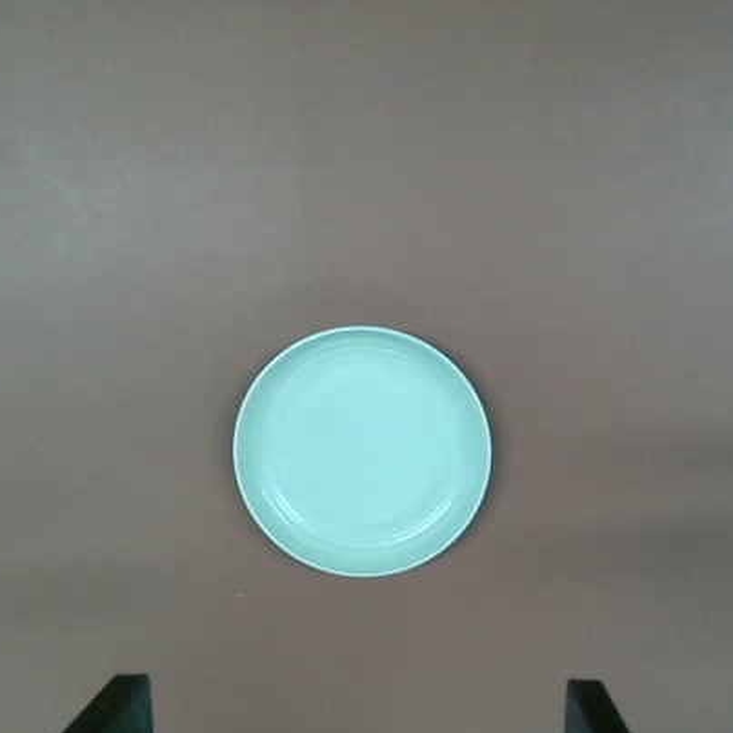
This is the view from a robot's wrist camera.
Prompt: Tell me whether the green plate @ [361, 435] is left or right of the end effector.
Response: From the hand's current position, the green plate @ [361, 435] is to the left.

Prompt: After going 90 centimetres forward, am I still short of the green plate @ [361, 435]? (Y/N)
Response: N

